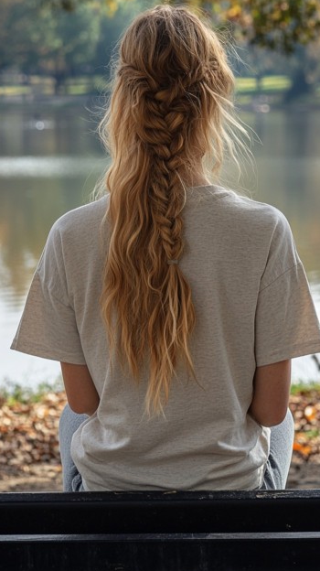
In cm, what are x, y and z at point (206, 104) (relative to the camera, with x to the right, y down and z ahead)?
(10, -39, 215)

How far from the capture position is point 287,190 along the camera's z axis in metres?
24.4

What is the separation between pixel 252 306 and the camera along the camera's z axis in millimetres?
2123

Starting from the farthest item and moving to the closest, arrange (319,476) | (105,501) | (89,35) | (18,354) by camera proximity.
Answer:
(89,35)
(18,354)
(319,476)
(105,501)

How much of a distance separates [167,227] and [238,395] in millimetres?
425

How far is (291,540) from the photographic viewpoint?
6.51 ft

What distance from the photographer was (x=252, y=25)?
8.46 meters

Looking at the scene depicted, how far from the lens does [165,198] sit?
2100 mm

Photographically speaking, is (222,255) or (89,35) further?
(89,35)

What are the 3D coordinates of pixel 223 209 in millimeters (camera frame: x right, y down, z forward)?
(135, -162, 2102)

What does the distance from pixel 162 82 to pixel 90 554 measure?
1.00 m

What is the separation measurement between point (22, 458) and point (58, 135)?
41167 millimetres

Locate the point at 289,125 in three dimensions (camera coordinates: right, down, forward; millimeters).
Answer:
(6637, -8179, 50747)

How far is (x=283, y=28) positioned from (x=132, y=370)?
662 centimetres

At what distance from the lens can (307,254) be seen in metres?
16.3

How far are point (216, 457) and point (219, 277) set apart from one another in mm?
407

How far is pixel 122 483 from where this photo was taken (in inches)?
87.4

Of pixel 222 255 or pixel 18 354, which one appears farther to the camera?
pixel 18 354

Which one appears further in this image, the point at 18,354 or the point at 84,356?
the point at 18,354

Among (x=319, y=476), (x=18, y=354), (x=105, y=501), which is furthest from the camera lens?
(x=18, y=354)

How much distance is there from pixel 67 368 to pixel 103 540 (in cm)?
45

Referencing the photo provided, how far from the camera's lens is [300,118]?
58.1 metres

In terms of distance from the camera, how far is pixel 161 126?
84.0 inches
